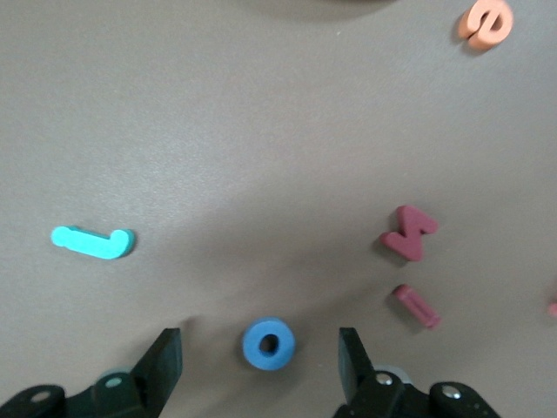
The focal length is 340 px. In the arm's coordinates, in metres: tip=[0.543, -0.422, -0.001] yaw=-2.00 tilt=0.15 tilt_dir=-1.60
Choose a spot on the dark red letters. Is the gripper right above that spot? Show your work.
Dark red letters: at (410, 233)
Where the gripper would land: (259, 338)
Error right in the image ≈ 0.080 m
Error up in the image ≈ 0.050 m
Image right, in the arm's axes = (cos(yaw), sin(yaw)) = (cos(-2.00), sin(-2.00)) = (-0.416, -0.909)
Image up, in the arm's axes = (-sin(yaw), cos(yaw)) = (0.909, -0.416)
Move = error right * image right + error up * image up = 0.080 * (-0.416, -0.909) + 0.050 * (0.909, -0.416) = (0.012, -0.094) m
Goal = tip + move = (0.543, -0.422) + (0.012, -0.094) = (0.555, -0.516) m
Distance to move = sqrt(0.012^2 + (-0.094)^2) = 0.095 m
Lined up (within 0.02 m)? 0.095 >= 0.02, so no
